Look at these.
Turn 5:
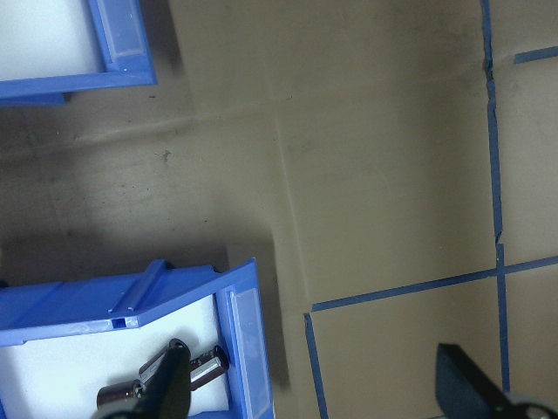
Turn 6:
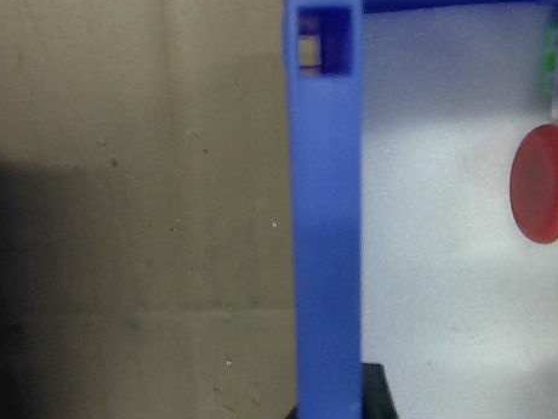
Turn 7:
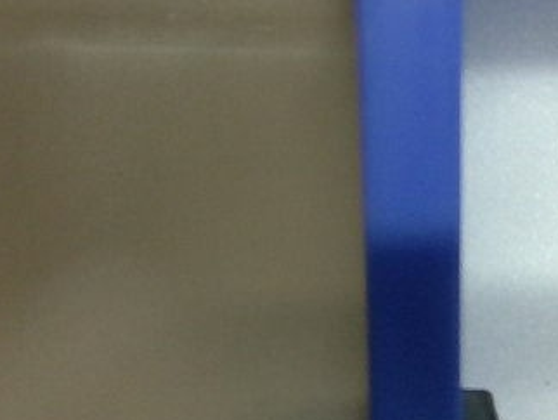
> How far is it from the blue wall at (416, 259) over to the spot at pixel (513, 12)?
13.0 cm
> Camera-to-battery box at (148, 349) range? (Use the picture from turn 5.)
45.8 cm
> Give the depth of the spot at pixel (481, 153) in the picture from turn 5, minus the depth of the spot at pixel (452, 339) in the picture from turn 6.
19.3 cm
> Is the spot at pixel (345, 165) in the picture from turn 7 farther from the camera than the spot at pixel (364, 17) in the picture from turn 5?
nope
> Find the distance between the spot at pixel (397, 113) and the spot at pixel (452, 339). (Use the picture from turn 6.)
10.7 cm
